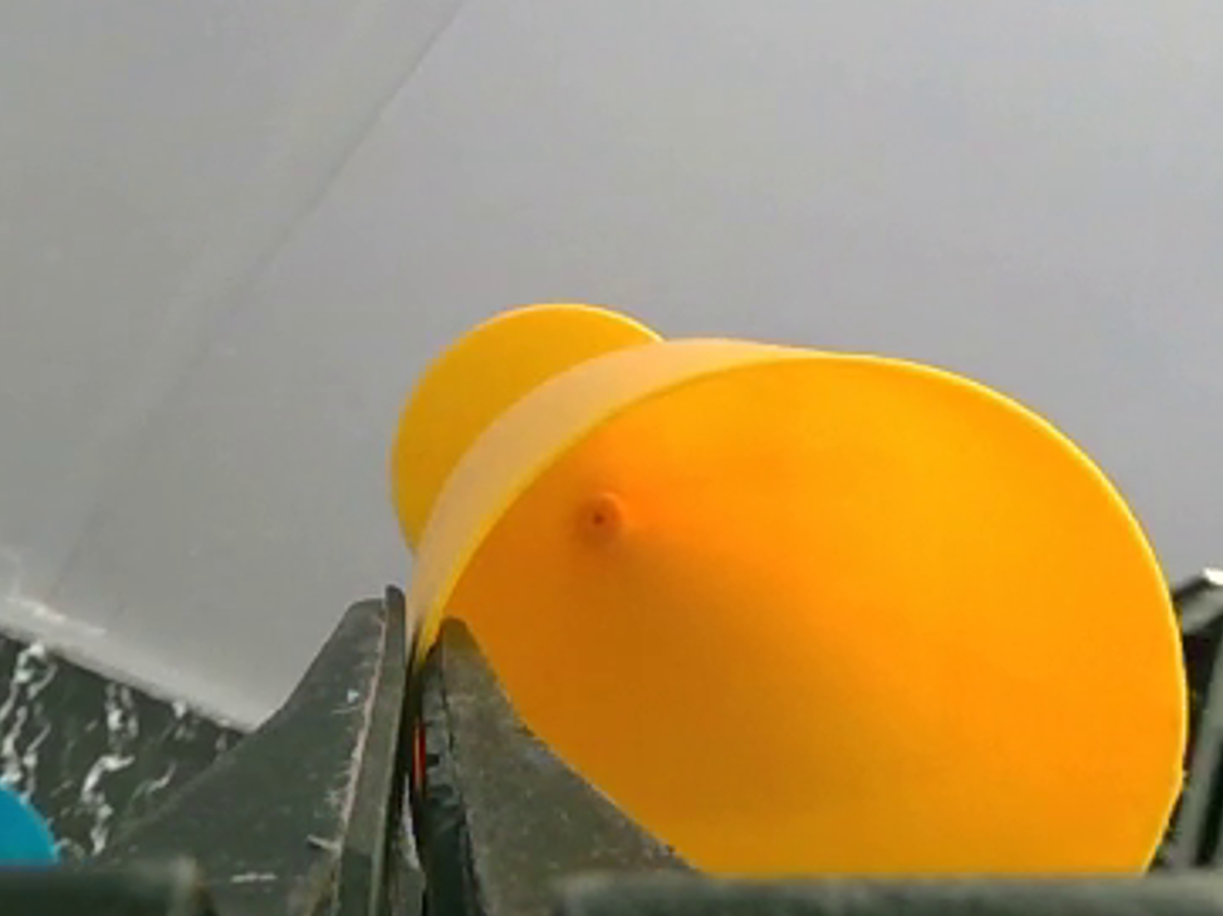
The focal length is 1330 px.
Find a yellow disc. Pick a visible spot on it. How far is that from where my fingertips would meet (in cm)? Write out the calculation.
Where the fingertips would meet: pixel (412, 644), depth ≈ 14.9 cm
Yellow disc: pixel (815, 603), depth ≈ 18.4 cm
Ahead = object depth − fingertip depth = 18.4 − 14.9 = 3.5 cm
Right of the fingertips ≈ 5.6 cm
Down from the fingertips ≈ -0.1 cm
Straight-line distance = √(ahead² + right² + down²) = √(3.5² + 5.6² + (-0.1)²) = 6.6 cm
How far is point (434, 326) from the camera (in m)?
0.824
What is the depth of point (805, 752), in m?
0.182
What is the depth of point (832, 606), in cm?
18.3
